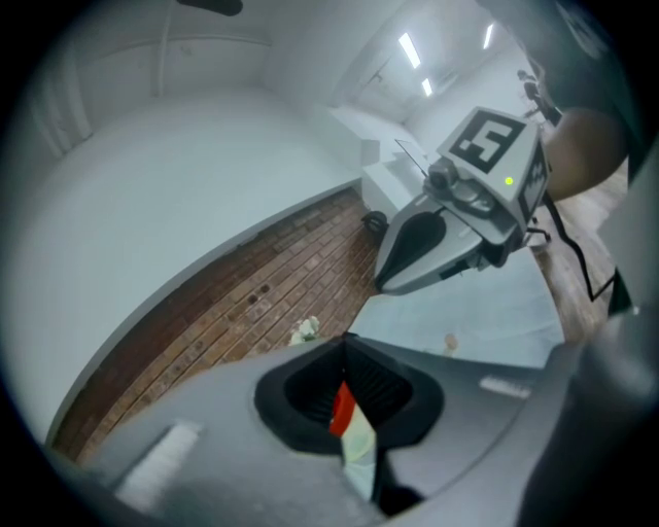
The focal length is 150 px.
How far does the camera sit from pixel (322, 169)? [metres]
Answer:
Looks like 0.919 metres.
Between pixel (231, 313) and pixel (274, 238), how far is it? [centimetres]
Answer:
I'd say 40.3 centimetres.
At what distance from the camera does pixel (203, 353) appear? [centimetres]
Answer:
Its depth is about 42.4 centimetres.
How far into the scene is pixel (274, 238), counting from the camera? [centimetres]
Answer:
Estimated at 74.6 centimetres.
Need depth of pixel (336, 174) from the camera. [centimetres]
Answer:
Approximately 97.1 centimetres.
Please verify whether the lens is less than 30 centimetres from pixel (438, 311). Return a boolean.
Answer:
false
